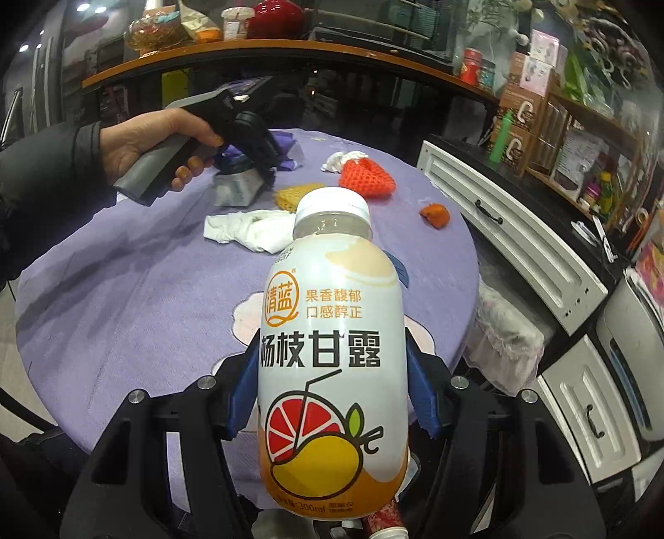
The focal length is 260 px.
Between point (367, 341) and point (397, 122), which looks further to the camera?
point (397, 122)

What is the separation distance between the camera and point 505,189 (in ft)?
1.782

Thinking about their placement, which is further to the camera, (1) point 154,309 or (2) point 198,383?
(1) point 154,309

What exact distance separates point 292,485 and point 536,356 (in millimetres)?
677

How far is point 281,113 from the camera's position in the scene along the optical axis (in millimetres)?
1579

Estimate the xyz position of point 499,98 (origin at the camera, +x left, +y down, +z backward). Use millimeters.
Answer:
(-705, -719, -719)

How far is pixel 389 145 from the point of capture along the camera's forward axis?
1522 millimetres

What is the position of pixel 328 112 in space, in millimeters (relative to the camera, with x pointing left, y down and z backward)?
(27, -1193, -1688)

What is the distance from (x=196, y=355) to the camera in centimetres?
15.9

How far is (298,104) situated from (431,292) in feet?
6.760

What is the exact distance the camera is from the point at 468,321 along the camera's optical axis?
215 mm

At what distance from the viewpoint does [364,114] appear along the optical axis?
1507 millimetres

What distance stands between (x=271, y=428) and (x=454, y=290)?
22.5cm

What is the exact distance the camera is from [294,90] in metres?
1.694

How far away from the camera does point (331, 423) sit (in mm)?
69

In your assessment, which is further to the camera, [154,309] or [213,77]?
[213,77]

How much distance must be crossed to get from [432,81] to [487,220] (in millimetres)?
660

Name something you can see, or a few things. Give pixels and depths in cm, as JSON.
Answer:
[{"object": "carton", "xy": [237, 187], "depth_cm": 28.5}]
